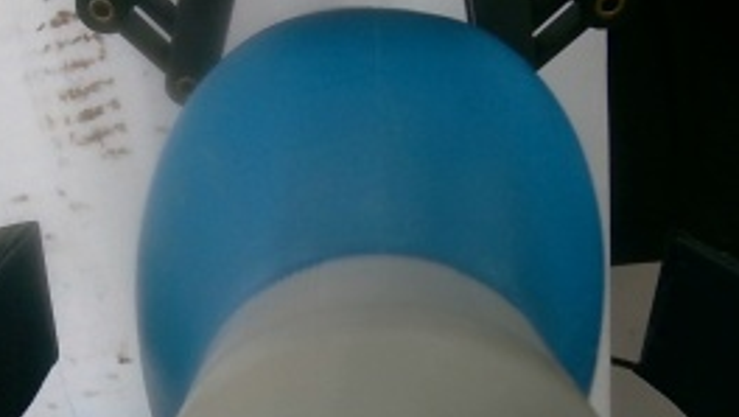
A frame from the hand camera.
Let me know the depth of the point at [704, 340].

88 millimeters.

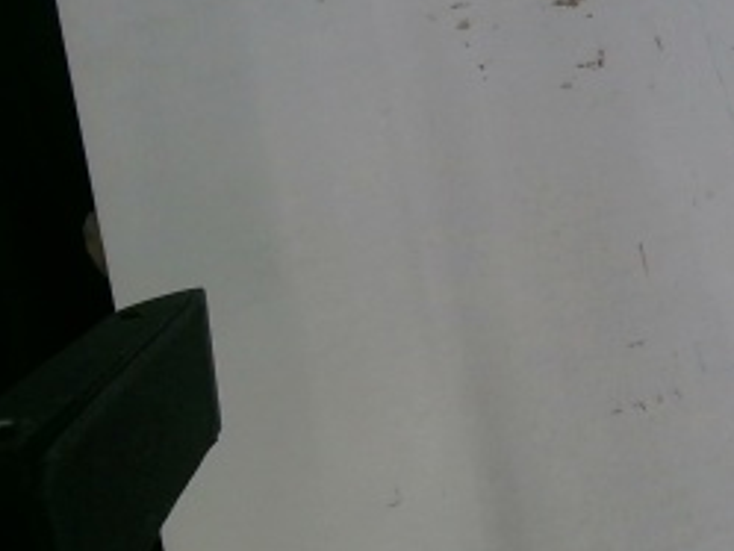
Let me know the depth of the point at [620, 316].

283 millimeters.

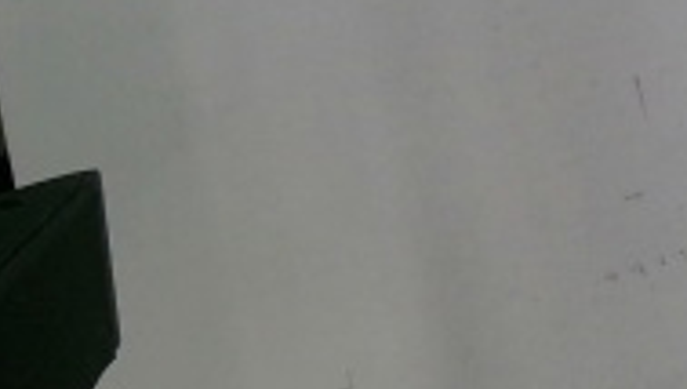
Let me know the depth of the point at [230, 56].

306 millimeters.

